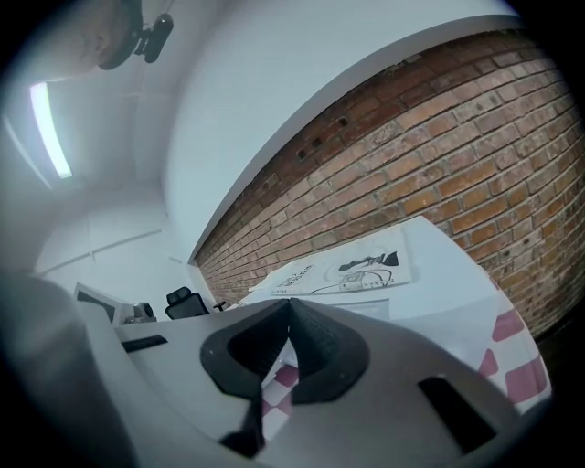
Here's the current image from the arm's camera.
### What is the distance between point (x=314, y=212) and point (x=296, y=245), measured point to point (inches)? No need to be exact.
7 inches

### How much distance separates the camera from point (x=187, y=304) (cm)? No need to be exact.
144 centimeters

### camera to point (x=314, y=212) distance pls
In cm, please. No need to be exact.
55 centimeters

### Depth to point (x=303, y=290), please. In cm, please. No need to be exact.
21 centimeters

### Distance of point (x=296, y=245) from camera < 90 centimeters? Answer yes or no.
yes

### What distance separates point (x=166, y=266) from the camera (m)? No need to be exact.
1.68 meters

